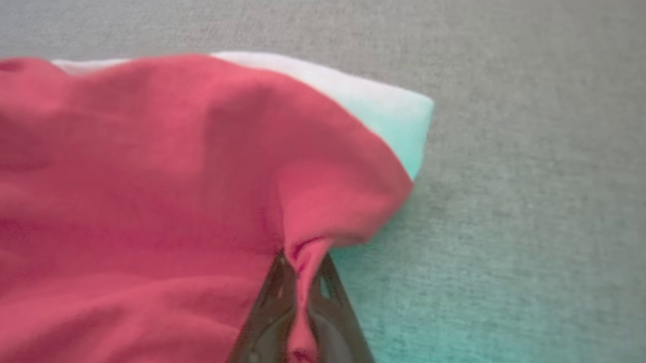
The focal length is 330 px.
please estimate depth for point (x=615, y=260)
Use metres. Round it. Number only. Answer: 0.10
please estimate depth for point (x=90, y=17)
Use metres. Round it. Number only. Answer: 0.18
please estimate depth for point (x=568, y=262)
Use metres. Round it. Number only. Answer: 0.10
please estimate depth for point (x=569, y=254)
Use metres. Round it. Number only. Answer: 0.10
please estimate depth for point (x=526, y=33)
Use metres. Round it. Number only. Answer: 0.15
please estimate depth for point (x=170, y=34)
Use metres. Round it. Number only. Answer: 0.16
